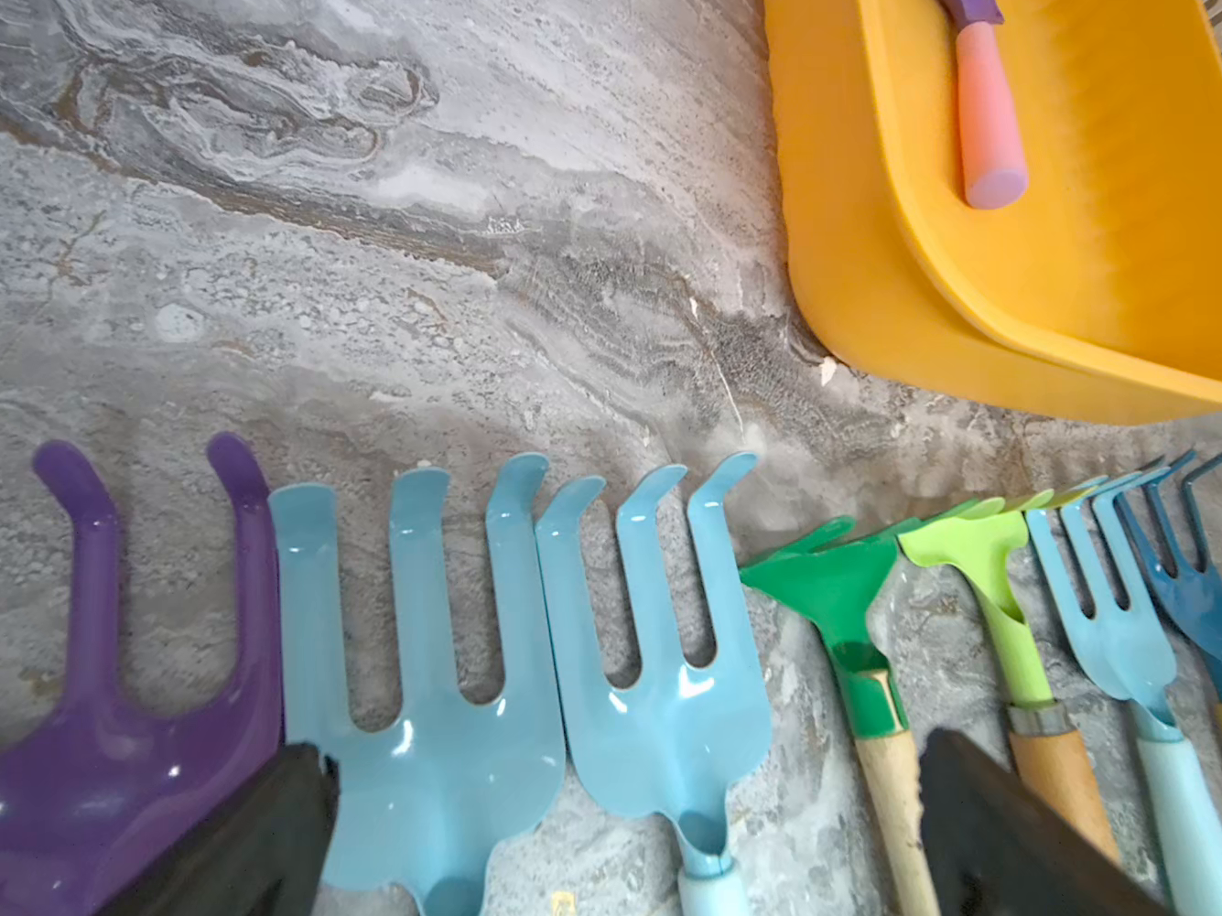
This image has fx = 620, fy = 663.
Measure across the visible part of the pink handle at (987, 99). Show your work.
Physical span ≈ 9.5 cm
Edge pixels: (980, 22), (998, 207)
Apparent span = √((998 - 980)² + (207 - 22)²) = 186 px
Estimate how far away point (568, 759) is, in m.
0.167
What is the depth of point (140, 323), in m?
0.155
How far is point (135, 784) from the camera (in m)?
0.125
